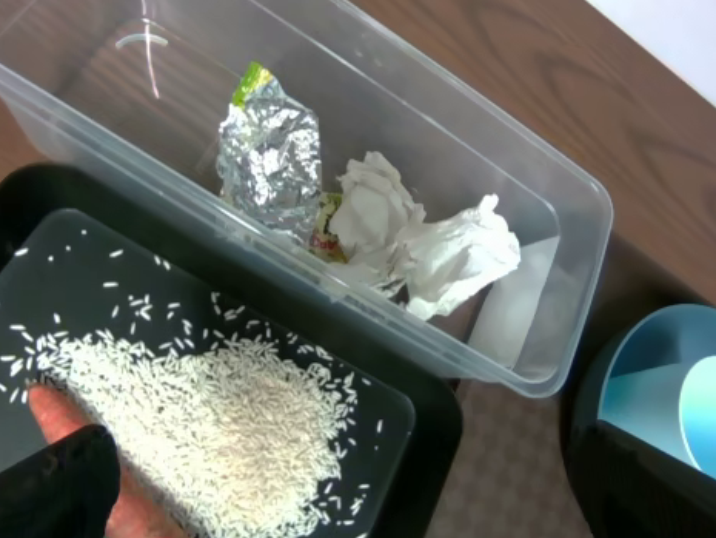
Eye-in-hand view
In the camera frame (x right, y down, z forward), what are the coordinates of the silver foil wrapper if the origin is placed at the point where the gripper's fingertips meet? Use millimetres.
(-39, -115, 190)
